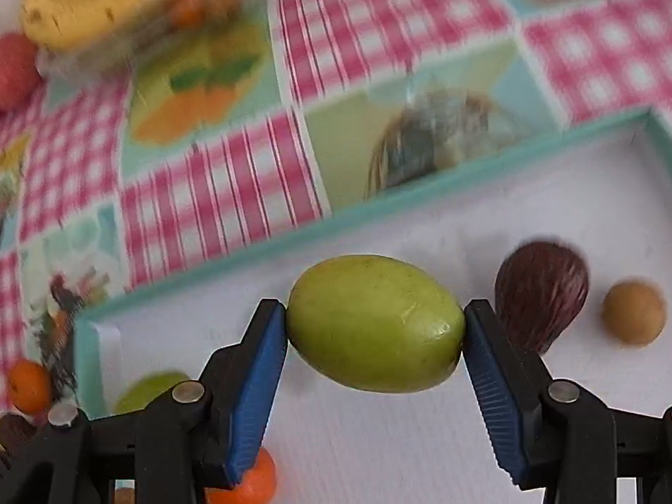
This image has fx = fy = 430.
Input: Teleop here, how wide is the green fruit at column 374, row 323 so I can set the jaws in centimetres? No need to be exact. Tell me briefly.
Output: 5 centimeters, roughly.
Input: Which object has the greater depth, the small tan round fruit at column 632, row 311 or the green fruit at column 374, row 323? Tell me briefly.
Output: The small tan round fruit lies farther out.
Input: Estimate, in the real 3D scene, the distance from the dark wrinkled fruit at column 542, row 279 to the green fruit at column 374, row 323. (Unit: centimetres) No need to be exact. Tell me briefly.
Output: Around 7 centimeters.
